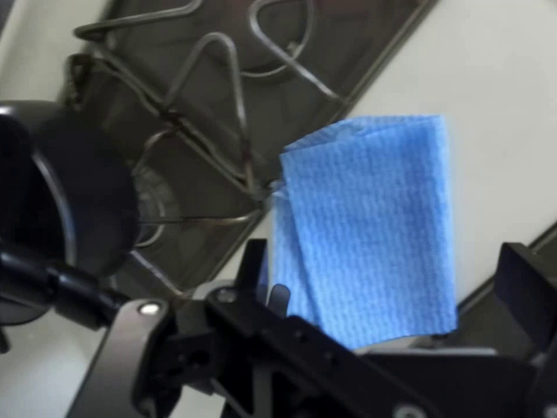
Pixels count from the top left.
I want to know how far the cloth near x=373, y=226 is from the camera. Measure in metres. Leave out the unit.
0.338
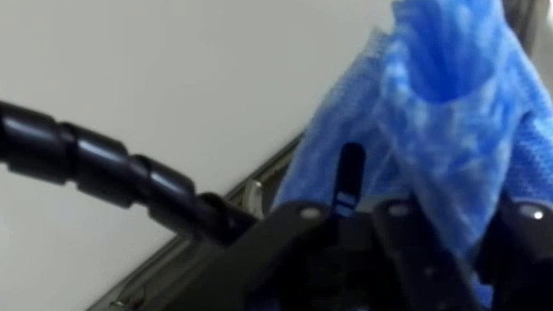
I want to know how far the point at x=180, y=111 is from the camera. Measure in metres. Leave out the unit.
0.280
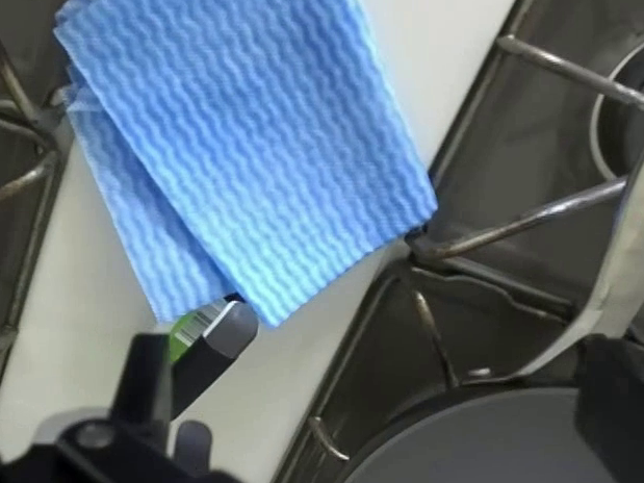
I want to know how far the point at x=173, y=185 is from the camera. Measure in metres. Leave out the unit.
0.349
